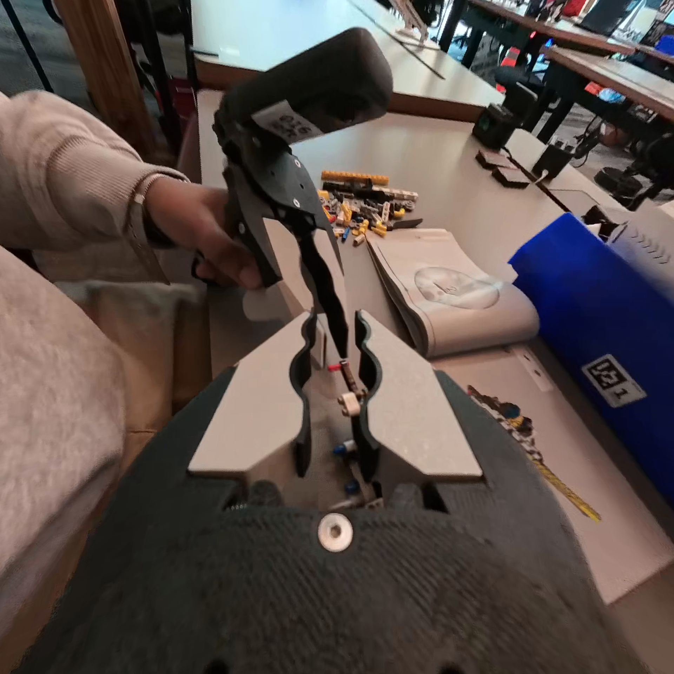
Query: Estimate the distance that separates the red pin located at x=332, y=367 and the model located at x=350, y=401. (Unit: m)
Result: Roughly 0.03 meters
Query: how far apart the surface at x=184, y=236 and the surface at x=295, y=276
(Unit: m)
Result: Roughly 0.10 meters
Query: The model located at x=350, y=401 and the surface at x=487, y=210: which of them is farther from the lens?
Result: The surface at x=487, y=210
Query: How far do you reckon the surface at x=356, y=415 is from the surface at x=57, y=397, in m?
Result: Roughly 0.16 meters
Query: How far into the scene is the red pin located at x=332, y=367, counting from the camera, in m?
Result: Roughly 0.20 meters
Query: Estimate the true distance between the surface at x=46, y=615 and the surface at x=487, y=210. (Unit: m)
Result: Roughly 0.59 meters
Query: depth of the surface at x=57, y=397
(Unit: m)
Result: Roughly 0.15 meters
